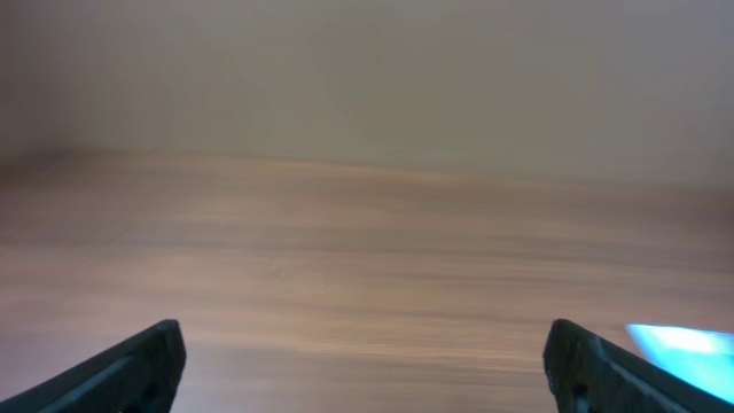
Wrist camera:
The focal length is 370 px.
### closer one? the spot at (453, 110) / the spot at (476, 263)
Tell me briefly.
Looks like the spot at (476, 263).

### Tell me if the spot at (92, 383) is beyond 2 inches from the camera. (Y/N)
Y

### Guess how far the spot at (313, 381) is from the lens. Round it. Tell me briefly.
11 inches or so.

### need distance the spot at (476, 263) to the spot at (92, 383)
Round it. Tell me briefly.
Estimated: 16 inches.

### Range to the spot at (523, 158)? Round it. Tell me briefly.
Looks like 25 inches.

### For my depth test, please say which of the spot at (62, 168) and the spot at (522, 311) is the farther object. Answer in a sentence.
My answer is the spot at (62, 168).

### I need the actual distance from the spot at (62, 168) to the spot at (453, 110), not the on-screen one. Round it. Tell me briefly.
Looks like 24 inches.

